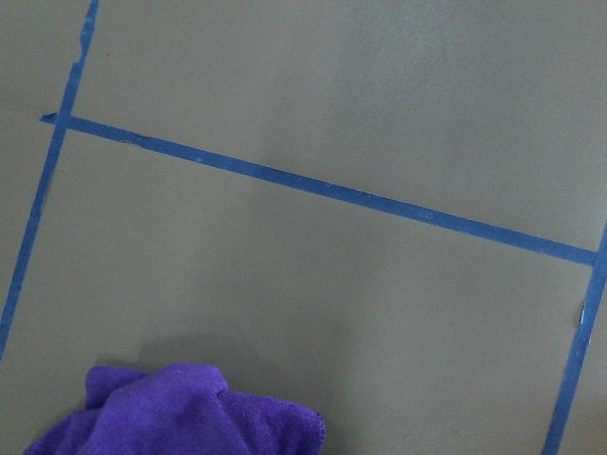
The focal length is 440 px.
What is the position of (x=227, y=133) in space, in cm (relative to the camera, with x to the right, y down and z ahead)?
(-5.7, -6.8, 32.2)

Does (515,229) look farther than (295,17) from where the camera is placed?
No

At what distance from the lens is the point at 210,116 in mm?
324

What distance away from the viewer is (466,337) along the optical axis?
301mm

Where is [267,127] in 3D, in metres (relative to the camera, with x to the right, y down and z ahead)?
(-0.027, -0.072, 0.319)

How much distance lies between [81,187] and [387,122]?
23.4 centimetres

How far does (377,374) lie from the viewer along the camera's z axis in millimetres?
306

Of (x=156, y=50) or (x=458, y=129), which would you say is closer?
(x=458, y=129)

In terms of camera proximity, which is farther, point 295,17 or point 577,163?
point 295,17

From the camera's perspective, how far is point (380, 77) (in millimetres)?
312

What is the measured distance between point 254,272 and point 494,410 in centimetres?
19.0

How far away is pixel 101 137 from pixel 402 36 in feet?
0.768

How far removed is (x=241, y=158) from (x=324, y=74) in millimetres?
86

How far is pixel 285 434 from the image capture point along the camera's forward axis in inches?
11.45

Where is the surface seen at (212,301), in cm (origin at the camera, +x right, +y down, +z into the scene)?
(-6.7, 5.5, 32.0)

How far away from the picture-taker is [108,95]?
13.11 inches

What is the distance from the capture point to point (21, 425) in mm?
334

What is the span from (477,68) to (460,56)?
0.015 meters

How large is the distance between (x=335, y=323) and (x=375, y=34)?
20.8 cm

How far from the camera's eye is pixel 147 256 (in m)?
0.327

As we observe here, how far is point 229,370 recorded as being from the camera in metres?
0.318
